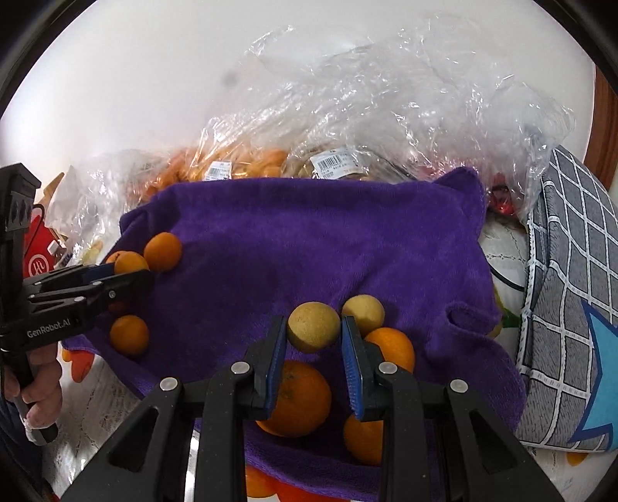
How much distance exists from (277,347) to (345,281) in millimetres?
89

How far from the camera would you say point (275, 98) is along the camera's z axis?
10.40 inches

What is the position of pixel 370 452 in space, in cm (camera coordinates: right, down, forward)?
(2.4, 8.2, 7.6)

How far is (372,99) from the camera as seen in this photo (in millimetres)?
215

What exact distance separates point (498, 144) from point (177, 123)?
49.7 cm

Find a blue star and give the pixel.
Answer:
(608, 373)

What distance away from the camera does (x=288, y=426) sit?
3.45 inches

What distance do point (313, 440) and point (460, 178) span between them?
8.87 inches

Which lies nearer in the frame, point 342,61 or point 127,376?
point 127,376

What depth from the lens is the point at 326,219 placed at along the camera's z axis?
0.216 meters

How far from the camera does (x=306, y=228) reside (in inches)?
8.46

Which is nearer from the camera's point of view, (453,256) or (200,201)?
(453,256)

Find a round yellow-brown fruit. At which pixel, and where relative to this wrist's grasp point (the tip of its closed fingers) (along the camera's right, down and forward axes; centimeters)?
(314,330), offset (-0.1, -0.4, -2.1)

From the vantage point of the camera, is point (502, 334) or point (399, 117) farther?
point (399, 117)

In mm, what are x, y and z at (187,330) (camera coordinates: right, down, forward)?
(-96, 52, 157)

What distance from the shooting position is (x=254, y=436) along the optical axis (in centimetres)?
8.9

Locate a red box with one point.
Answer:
[39, 263]

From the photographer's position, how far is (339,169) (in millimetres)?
230

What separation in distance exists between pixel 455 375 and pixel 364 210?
154 mm

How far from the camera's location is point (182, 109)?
1.058 ft
